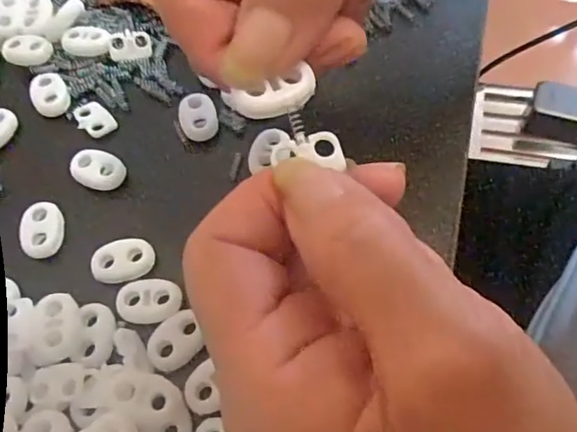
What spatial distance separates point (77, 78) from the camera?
0.827 ft

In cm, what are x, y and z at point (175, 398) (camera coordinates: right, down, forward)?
(-3.5, 5.7, 17.6)

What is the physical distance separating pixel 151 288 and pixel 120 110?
88 mm

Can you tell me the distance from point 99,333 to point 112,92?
0.109 m

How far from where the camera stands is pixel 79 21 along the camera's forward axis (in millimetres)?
259

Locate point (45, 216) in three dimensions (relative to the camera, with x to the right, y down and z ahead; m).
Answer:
(-0.093, 0.000, 0.216)

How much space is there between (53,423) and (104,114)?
127 mm

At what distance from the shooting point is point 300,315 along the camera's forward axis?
4.77 inches

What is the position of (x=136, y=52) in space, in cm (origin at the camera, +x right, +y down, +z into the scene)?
(-6.9, -7.4, 25.5)

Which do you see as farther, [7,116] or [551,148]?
[551,148]

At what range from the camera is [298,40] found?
0.457 feet

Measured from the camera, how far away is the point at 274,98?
0.146 metres

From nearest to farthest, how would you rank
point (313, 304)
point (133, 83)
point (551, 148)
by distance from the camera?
point (313, 304) < point (133, 83) < point (551, 148)

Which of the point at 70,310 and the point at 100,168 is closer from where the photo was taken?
the point at 70,310

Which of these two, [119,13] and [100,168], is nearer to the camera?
[100,168]

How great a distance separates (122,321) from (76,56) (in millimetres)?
129

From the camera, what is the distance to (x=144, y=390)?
0.172m

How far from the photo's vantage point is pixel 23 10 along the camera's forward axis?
26.0 centimetres

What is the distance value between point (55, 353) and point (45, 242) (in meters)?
0.047

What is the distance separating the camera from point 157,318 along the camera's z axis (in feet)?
0.635

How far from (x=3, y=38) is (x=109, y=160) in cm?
8.9

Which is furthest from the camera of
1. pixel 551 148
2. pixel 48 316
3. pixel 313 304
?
pixel 551 148

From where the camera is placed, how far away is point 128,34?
252mm
